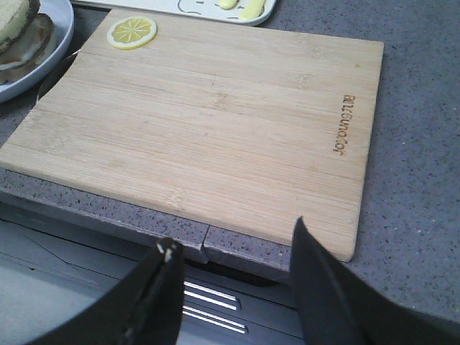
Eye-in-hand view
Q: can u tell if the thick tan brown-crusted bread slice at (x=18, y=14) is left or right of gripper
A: The thick tan brown-crusted bread slice at (x=18, y=14)? left.
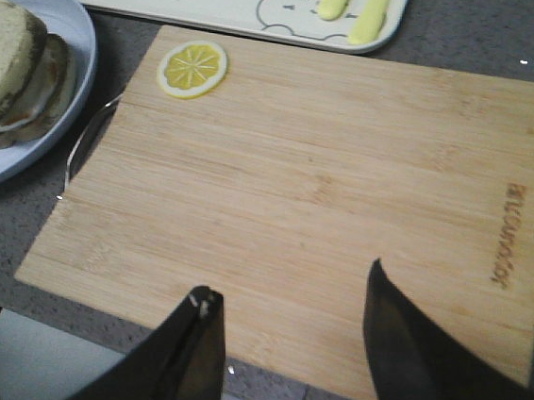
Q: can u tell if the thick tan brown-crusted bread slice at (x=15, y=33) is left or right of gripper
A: The thick tan brown-crusted bread slice at (x=15, y=33)? left.
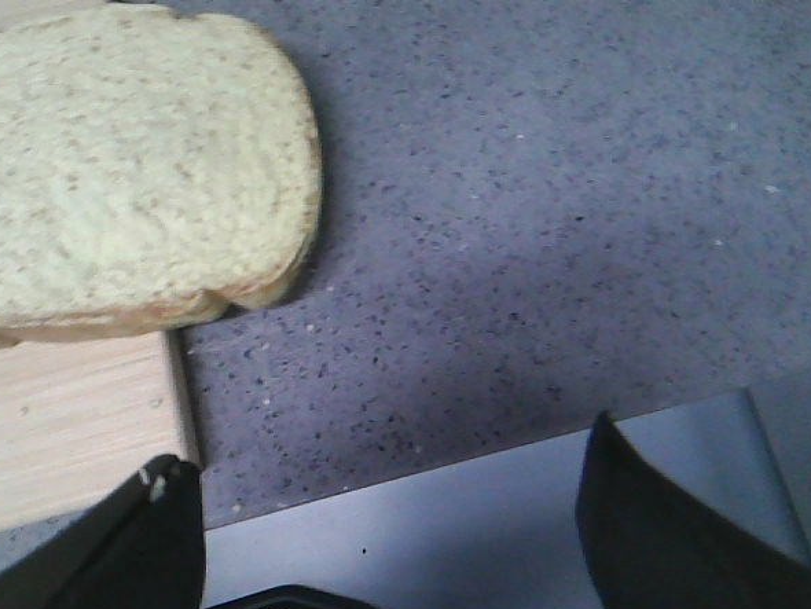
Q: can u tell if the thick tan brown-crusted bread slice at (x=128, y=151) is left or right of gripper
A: The thick tan brown-crusted bread slice at (x=128, y=151)? left.
